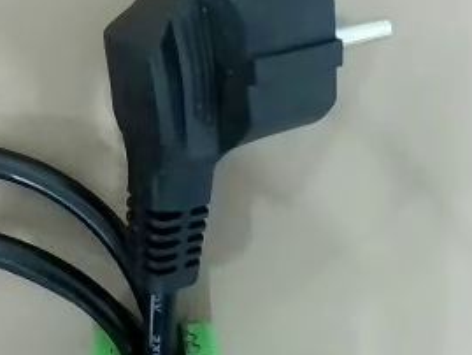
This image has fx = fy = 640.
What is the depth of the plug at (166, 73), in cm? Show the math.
Physical span: about 3.3 cm
Endpoints: (107, 27), (249, 139)
Span in pixels = sqrt((249 - 107)^2 + (139 - 27)^2) = 181 px
Distance from the camera = focal length * physical span / span in pixels = 640 * 3.3 / 181 = 11.7 cm
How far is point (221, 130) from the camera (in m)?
0.114
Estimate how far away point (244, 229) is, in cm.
15.4
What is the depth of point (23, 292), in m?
0.155
